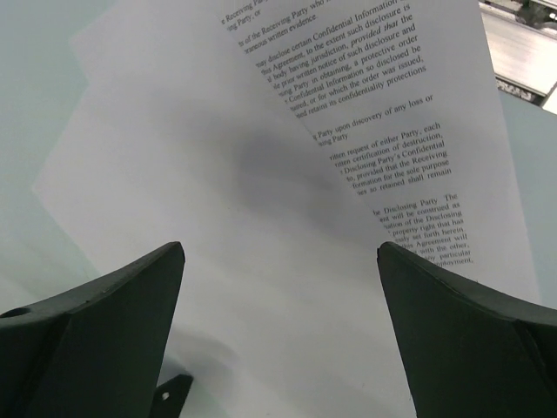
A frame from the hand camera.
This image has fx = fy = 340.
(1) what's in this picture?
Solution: a close-up of white paper, with a page of printed text folded or lying over a blank-looking sheet, and two black gripper fingers in front.
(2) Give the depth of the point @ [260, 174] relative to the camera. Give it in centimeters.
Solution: 20.6 cm from the camera.
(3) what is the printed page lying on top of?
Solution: it's resting over a blank-looking white sheet of paper.
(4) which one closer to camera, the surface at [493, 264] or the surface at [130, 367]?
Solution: The surface at [130, 367] is closest.
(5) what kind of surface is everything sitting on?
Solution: it's a smooth, pale blue-green surface, like a tabletop.
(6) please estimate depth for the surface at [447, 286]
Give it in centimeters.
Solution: It's roughly 9.2 cm from the lens.
